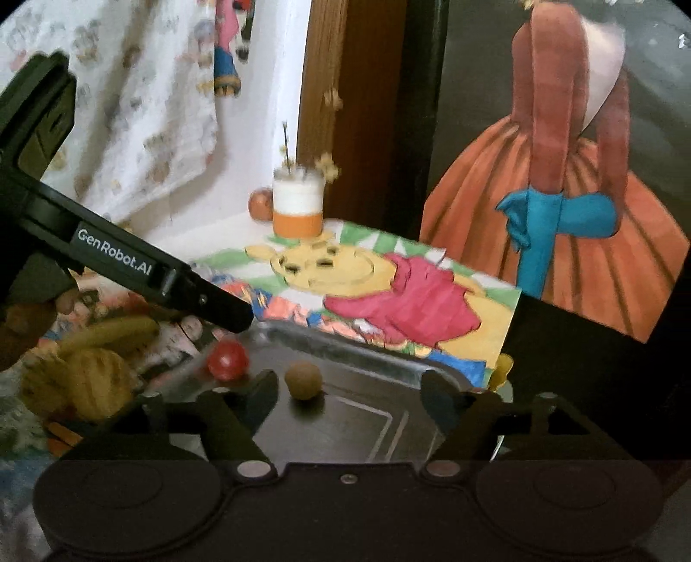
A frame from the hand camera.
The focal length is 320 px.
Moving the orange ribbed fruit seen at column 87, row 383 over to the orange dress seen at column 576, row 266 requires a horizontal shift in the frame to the right.
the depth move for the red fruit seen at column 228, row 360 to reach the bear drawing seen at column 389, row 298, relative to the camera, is farther
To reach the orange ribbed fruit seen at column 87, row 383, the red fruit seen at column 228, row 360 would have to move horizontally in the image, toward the left.
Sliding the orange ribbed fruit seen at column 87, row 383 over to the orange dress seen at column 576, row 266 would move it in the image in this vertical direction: up.
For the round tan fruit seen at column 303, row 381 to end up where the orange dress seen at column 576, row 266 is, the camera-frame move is 485 mm to the right, 118 mm up and 319 mm forward.
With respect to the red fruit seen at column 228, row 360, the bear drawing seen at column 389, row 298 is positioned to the right in the frame.
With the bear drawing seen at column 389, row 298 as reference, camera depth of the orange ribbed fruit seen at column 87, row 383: closer.
